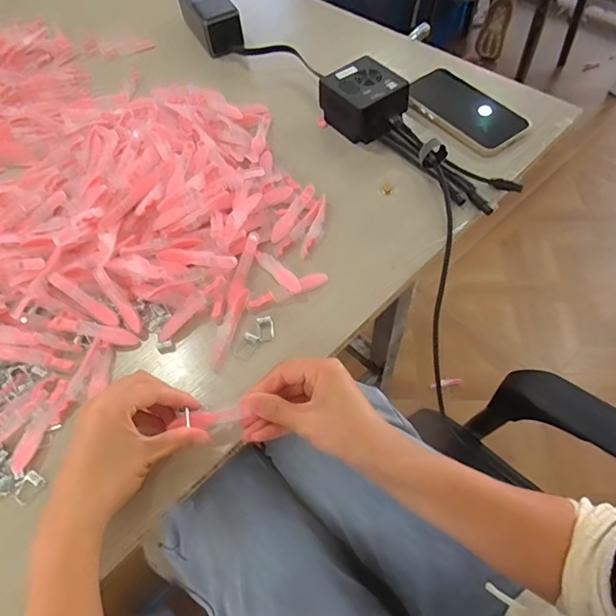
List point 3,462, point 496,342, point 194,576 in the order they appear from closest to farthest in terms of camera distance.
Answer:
1. point 3,462
2. point 194,576
3. point 496,342

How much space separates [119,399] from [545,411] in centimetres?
41.5

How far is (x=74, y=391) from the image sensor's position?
1.265 feet

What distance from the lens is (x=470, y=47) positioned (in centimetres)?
193.5

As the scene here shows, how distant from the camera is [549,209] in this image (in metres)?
1.367

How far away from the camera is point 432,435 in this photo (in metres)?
0.669

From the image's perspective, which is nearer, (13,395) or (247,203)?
(13,395)

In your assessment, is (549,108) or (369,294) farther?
(549,108)

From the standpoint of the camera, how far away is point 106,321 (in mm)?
416

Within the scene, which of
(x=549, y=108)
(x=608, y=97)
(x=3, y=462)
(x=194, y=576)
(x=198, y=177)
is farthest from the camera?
(x=608, y=97)

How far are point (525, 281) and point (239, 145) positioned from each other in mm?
1019

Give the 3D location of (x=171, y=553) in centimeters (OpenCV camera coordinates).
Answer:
(-12.5, 22.5, 41.8)

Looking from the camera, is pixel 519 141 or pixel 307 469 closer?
pixel 307 469

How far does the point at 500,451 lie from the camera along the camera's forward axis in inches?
42.30

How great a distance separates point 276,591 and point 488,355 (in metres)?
0.930

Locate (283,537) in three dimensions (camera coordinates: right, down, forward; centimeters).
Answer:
(-2.1, 19.7, 39.3)

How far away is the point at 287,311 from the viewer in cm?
41.7

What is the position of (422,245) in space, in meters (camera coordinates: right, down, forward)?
(0.111, -0.061, 0.447)

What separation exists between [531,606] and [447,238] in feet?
1.083

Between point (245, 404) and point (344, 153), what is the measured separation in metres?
0.313

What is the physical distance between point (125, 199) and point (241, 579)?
0.366 meters

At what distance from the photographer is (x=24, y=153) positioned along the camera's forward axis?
0.544 m

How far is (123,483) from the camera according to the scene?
0.312 metres
